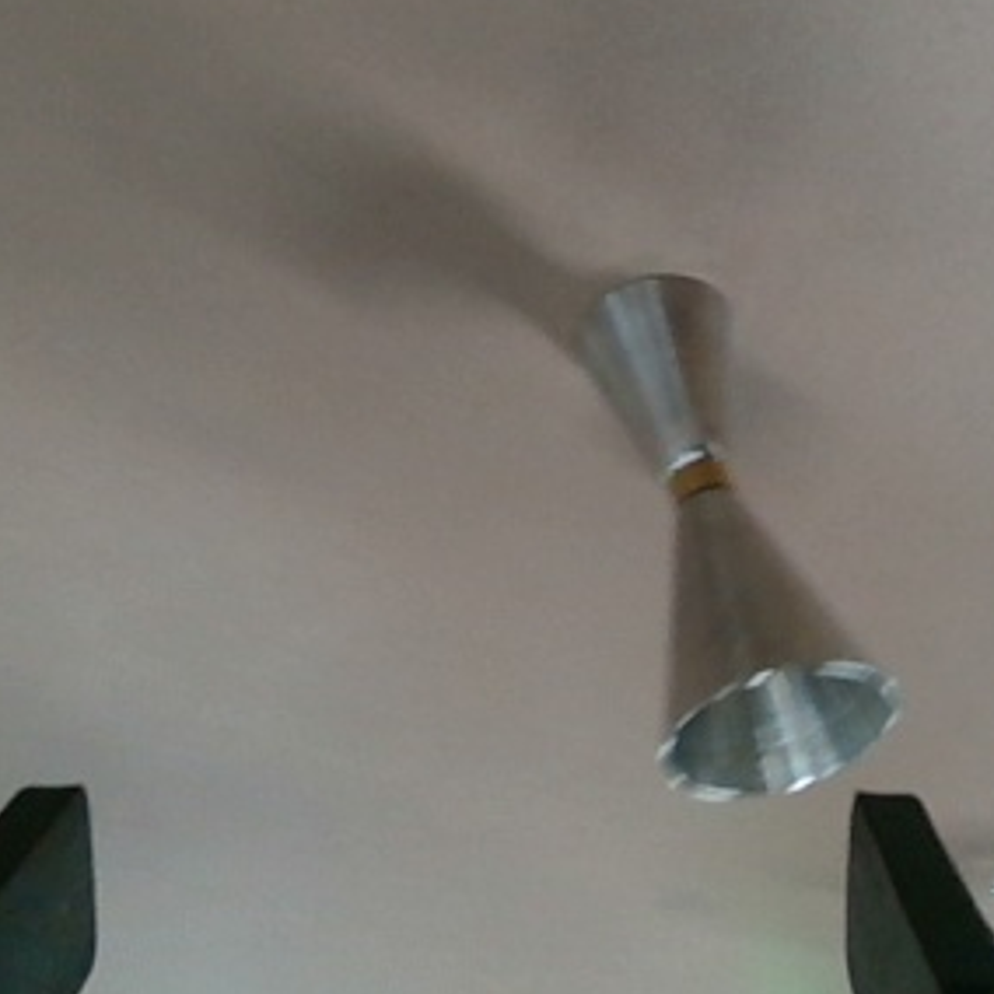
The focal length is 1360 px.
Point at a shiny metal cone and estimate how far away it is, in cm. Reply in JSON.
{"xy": [771, 691], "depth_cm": 27.3}
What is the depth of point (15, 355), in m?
0.31
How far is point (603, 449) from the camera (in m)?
0.38
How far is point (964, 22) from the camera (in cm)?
29.2
